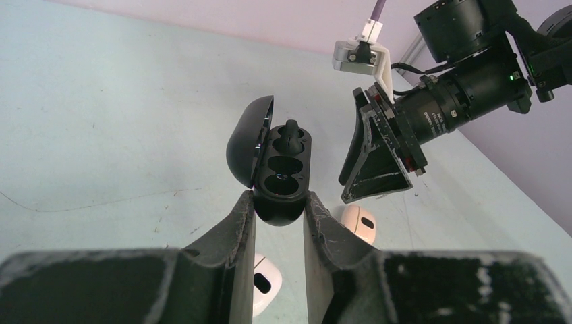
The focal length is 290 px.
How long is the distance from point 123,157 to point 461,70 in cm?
35.4

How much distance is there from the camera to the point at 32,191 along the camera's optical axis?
0.830 feet

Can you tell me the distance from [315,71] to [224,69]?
0.769 ft

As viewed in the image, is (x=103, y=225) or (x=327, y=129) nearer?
(x=103, y=225)

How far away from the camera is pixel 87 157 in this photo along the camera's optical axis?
29.5 centimetres

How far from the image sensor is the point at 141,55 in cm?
45.1

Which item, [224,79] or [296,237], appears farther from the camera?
[224,79]

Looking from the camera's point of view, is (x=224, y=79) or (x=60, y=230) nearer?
(x=60, y=230)

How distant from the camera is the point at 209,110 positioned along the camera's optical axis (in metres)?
0.423

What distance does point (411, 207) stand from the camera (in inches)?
17.68

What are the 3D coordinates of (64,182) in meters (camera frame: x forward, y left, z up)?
(0.269, 0.209, -0.019)

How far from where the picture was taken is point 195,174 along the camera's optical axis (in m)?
0.334

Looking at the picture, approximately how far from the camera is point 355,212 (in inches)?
14.10

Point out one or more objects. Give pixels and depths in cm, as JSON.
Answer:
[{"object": "open black case", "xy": [279, 175], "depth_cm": 12.8}]

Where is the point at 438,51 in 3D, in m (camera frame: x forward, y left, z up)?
(0.274, -0.144, 0.106)

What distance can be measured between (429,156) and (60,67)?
63.3cm

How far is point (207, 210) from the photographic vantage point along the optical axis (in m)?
0.307

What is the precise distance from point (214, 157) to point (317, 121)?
8.72 inches
